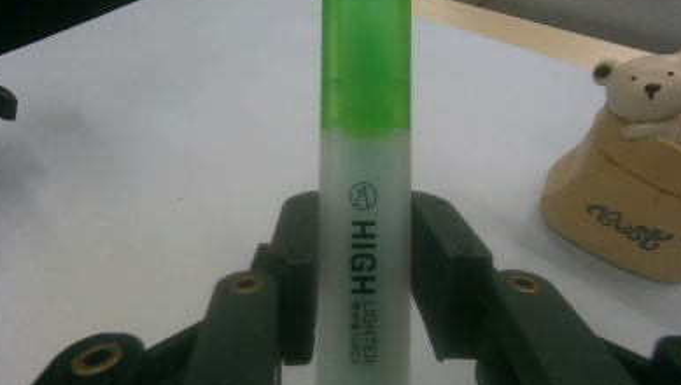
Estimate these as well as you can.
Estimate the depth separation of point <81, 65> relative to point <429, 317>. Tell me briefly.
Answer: It's 11.7 in farther away.
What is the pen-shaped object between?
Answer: The two black gripper fingers
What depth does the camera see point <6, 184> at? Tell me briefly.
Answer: The depth is 10.7 in.
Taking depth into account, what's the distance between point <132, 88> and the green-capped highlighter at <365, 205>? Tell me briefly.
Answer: Roughly 13.6 in in a straight line.
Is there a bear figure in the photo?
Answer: Yes, there is a bear figure on the right side.
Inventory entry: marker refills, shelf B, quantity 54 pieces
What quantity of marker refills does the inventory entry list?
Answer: 54 pieces
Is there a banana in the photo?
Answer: No, there is no banana in view.
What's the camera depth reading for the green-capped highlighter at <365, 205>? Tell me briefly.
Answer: 3.2 in, roughly.
